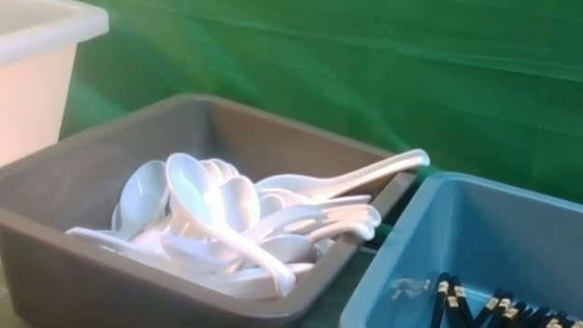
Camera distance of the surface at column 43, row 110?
29 inches.

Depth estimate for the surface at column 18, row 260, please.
21 inches.

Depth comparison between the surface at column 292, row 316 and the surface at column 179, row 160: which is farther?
The surface at column 179, row 160.

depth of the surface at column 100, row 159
26 inches.

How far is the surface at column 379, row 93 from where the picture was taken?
30 inches.

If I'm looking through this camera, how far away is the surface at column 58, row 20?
30 inches.

